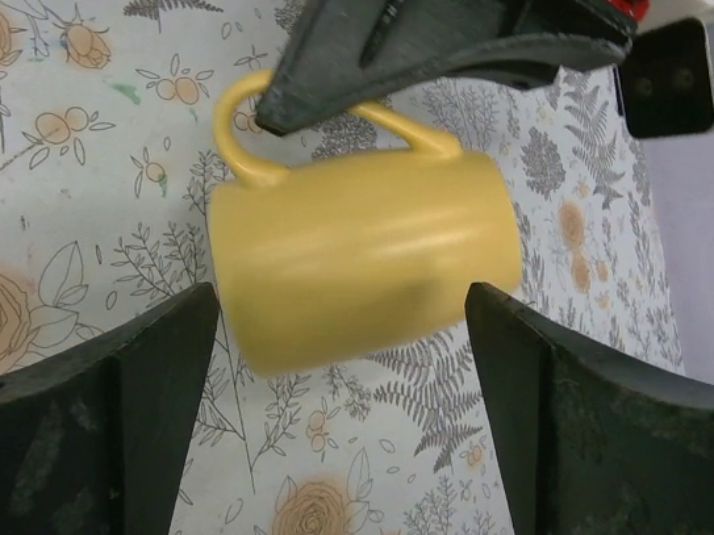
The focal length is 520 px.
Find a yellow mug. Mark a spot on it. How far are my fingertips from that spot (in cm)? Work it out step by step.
Where the fingertips would meet: pixel (336, 298), depth ~ 14.9 cm
Yellow mug: pixel (351, 255), depth ~ 16.3 cm
Forward = object depth - fingertip depth = 16.3 - 14.9 = 1.4 cm
Right of the fingertips ~ 0.4 cm
Down from the fingertips ~ -1.2 cm
Total distance = sqrt(forward**2 + right**2 + down**2) = sqrt(1.4**2 + 0.4**2 + (-1.2)**2) = 1.9 cm
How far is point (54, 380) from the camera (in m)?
0.08
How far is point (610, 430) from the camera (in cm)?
7.0
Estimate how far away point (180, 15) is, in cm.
24.1
